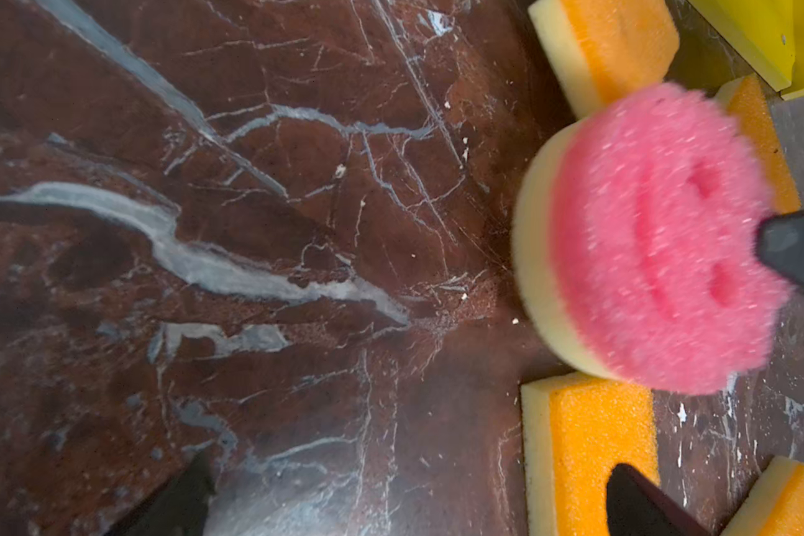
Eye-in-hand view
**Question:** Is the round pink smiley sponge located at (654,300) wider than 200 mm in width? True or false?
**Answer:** false

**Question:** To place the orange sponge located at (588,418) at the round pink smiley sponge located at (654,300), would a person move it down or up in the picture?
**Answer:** up

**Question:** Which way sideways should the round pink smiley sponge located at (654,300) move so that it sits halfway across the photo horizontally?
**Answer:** left

